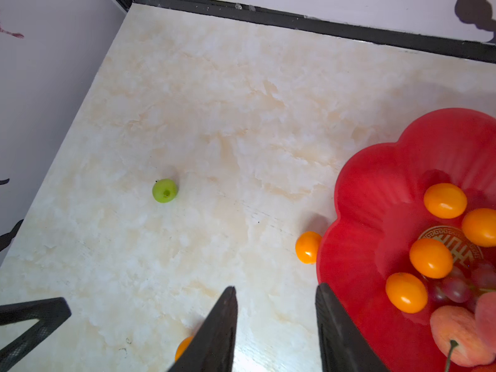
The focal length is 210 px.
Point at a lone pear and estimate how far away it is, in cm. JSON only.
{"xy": [165, 191], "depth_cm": 27.7}
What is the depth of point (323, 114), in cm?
27.1
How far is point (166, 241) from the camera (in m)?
0.288
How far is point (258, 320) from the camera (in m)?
0.241
